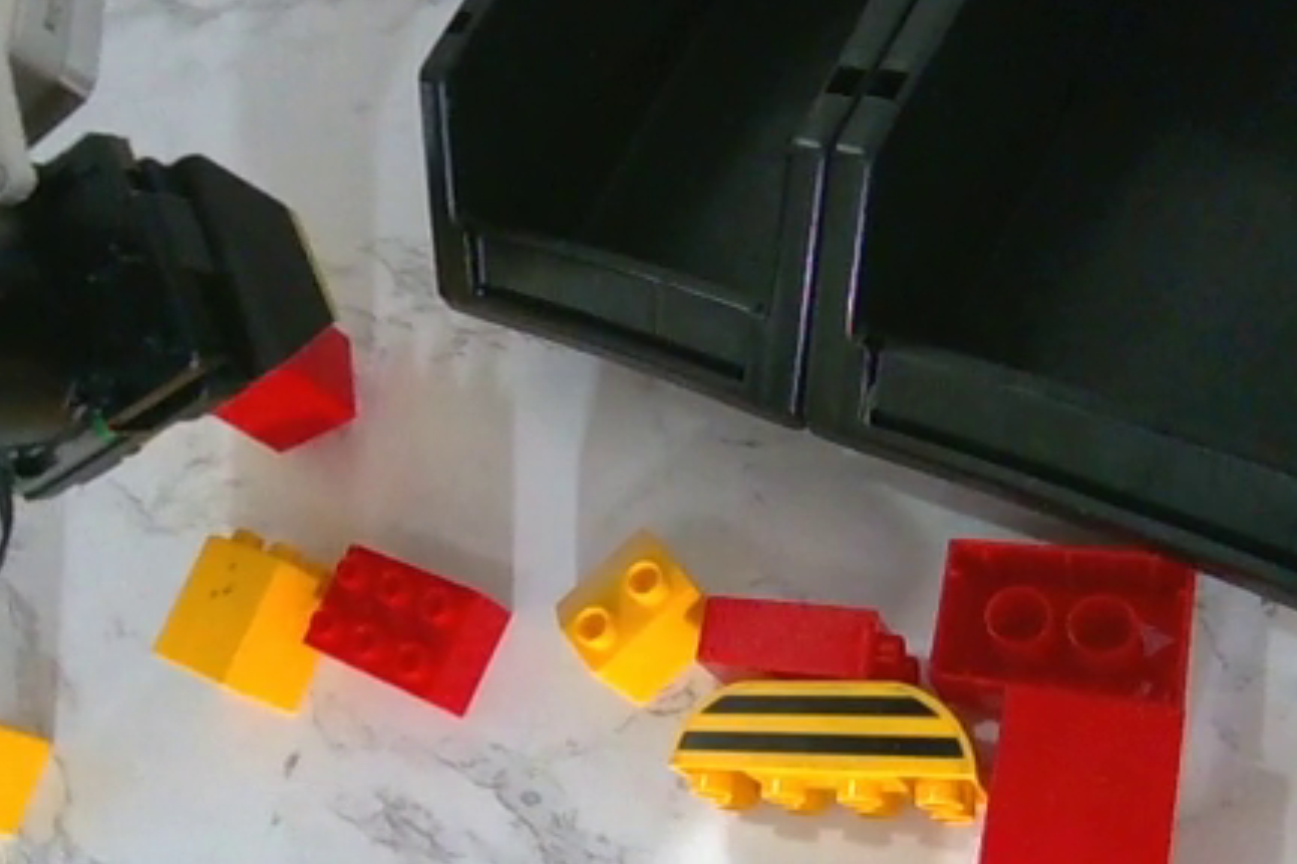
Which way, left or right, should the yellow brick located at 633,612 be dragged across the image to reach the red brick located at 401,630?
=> left
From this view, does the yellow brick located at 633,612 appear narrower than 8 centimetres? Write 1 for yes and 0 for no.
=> 1
